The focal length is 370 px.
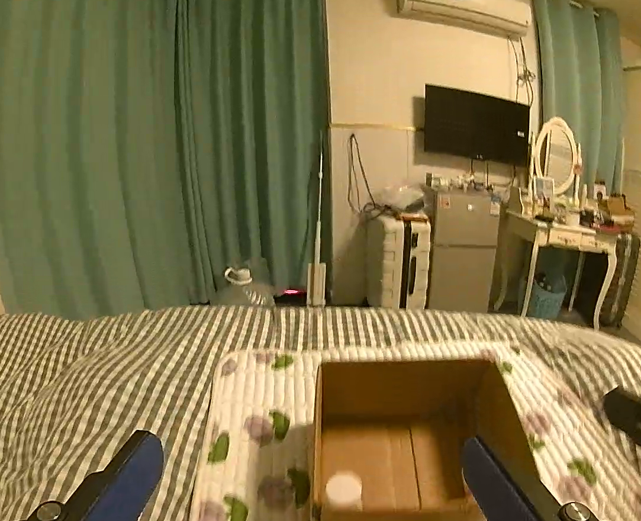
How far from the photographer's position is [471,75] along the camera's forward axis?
1993 mm

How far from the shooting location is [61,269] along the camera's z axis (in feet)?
3.38

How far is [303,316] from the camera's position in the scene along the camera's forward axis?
688 mm

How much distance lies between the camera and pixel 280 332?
2.089 ft

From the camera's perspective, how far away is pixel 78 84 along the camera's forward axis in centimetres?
103.0

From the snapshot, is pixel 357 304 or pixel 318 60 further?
pixel 357 304

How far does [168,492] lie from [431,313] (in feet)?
1.89

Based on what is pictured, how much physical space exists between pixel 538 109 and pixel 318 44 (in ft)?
4.91

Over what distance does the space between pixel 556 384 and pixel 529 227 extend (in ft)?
5.57

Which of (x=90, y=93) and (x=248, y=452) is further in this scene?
(x=90, y=93)

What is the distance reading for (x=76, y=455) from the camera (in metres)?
0.28

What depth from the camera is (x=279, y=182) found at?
225.7 cm

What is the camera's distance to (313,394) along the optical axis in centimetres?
49.8

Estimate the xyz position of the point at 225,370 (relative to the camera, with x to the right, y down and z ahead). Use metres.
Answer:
(-0.142, 0.161, 0.510)

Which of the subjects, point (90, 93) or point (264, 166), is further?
point (264, 166)

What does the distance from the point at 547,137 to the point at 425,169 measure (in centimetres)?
92.0

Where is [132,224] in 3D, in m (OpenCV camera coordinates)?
(-0.859, -0.197, 1.525)

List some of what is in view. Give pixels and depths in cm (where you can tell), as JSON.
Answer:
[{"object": "bed", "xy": [31, 388], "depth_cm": 48.2}, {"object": "air conditioner", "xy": [463, 6]}, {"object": "white dressing table", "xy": [566, 234], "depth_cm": 180.1}, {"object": "small grey fridge", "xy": [463, 248], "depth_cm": 192.2}, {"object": "dark television", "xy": [476, 124], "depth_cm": 202.5}, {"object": "white suitcase", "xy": [398, 260], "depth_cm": 190.4}]
